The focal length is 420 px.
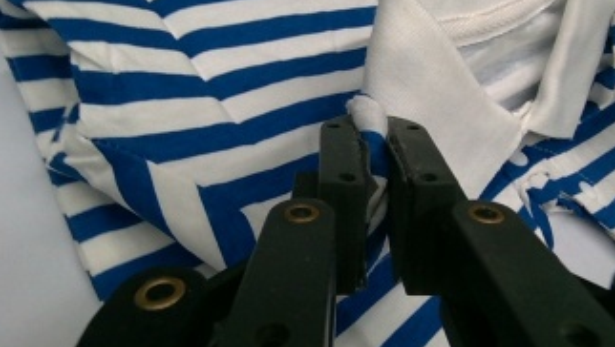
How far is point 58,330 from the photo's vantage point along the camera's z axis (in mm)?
109

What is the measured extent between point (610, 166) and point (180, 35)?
0.20 metres

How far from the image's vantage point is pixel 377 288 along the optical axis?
0.13m

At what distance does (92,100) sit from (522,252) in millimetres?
129

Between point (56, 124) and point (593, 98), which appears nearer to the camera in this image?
point (56, 124)

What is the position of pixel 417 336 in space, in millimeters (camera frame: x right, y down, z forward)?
(34, 50, 128)

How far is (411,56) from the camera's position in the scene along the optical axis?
0.336 feet

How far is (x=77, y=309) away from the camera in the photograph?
0.11m

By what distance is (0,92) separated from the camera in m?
0.14

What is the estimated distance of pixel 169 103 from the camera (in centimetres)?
14.3

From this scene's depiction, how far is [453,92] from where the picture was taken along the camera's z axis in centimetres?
11.3

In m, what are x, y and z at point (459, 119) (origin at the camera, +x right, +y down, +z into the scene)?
(0.045, -0.016, 0.119)

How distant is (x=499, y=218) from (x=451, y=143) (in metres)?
0.06

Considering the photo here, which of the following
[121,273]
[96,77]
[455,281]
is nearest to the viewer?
[455,281]

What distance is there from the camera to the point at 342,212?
80mm

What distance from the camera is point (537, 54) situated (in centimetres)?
15.3

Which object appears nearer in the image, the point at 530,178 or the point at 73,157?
the point at 73,157

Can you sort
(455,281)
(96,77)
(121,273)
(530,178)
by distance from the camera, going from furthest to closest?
1. (530,178)
2. (96,77)
3. (121,273)
4. (455,281)

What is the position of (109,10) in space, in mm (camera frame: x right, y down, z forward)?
(-70, -58, 149)

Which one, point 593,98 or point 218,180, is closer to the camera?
point 218,180

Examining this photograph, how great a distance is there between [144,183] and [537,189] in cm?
14.6

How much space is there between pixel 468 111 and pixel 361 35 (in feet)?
0.28
